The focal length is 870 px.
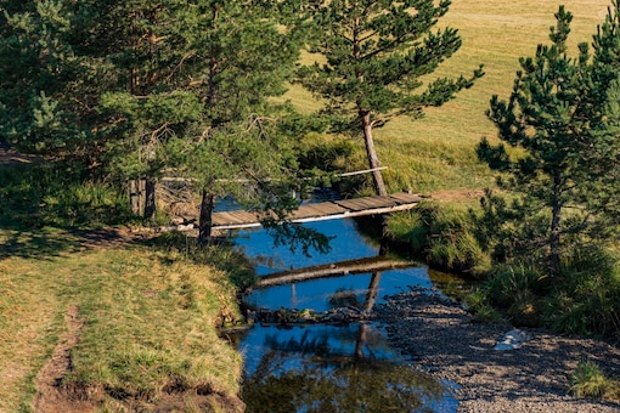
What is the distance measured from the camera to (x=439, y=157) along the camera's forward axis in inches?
1603

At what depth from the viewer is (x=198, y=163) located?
23457mm

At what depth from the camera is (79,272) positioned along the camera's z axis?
2561cm

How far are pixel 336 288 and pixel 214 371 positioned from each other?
9654mm

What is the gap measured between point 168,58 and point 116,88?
3.44 meters

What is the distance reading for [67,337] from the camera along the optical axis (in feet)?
69.6

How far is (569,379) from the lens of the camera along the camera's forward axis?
21196 mm

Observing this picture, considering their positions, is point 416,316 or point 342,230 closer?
point 416,316

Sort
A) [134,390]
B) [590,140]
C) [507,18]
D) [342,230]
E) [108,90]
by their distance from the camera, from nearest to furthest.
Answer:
1. [134,390]
2. [590,140]
3. [108,90]
4. [342,230]
5. [507,18]

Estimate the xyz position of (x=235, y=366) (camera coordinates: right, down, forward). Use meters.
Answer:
(-1.83, 3.91, 21.17)

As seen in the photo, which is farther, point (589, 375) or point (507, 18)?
point (507, 18)

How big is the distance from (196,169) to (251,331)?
4.99m

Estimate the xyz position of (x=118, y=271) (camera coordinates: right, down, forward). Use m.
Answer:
(-5.73, 1.95, 25.80)

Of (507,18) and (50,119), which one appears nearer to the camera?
(50,119)

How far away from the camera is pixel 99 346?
20.4 m

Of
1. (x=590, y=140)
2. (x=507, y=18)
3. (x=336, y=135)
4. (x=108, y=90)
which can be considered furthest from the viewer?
(x=507, y=18)

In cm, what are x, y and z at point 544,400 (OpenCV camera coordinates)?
(543, 450, 2021)

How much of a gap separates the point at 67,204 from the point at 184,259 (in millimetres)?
6029

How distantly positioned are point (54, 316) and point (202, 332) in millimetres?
3893

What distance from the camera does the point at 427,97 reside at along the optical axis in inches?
1346

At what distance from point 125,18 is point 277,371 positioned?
1216 cm

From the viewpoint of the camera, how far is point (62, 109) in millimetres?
28365

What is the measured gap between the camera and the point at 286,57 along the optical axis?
25.3 metres
